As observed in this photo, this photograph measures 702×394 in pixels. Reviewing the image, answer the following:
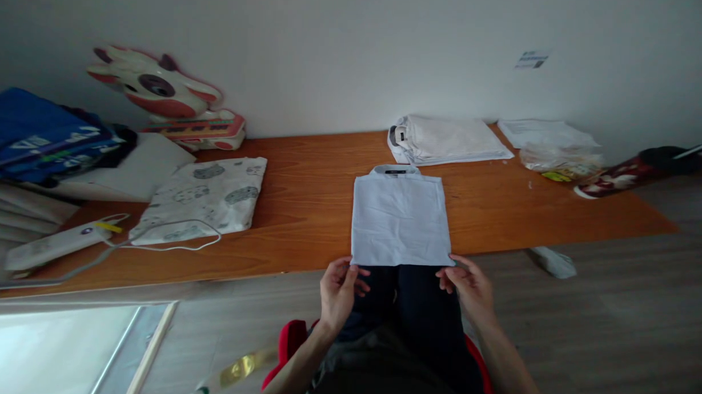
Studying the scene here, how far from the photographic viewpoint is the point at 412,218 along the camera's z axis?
0.414 metres

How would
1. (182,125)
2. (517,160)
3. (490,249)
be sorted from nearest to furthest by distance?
(490,249) < (517,160) < (182,125)

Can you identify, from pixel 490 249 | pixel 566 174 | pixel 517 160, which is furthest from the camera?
pixel 517 160

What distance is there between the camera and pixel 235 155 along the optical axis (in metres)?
0.653

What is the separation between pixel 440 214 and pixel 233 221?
503 mm

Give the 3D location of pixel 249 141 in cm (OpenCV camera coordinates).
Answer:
(-37.2, -27.4, 70.9)

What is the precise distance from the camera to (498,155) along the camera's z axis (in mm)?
511

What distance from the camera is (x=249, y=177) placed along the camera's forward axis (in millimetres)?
553

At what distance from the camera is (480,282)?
30.8 centimetres

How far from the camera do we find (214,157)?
65.9cm

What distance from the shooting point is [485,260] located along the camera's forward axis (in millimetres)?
829

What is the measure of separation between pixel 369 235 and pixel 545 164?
56.7cm

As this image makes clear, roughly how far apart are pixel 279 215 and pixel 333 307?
29.4 cm

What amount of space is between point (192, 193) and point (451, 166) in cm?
76.3

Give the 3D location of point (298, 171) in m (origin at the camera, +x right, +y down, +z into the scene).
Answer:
(-0.159, -0.106, 0.569)

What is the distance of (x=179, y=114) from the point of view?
0.567 m

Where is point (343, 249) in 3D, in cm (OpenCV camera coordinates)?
(-1.6, 15.7, 40.1)

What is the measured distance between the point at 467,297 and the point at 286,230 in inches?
16.31

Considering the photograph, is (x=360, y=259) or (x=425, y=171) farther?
(x=425, y=171)

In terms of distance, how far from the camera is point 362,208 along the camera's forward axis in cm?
44.8

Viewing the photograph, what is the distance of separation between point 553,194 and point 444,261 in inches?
16.58

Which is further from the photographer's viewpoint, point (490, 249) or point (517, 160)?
point (517, 160)

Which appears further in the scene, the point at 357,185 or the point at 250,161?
the point at 250,161
